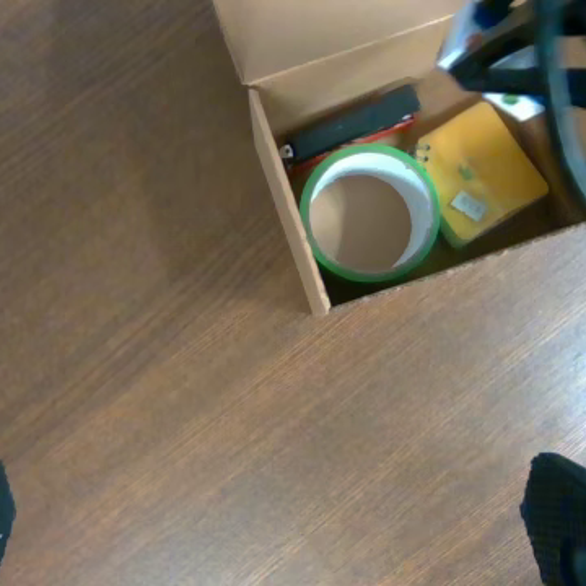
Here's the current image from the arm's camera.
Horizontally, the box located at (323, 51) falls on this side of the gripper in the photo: right
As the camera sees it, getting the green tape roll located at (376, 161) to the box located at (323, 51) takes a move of 4.1 cm left, 4.8 cm up and 5.6 cm back.
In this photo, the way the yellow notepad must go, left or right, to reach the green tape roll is left.
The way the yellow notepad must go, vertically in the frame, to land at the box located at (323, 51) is up.
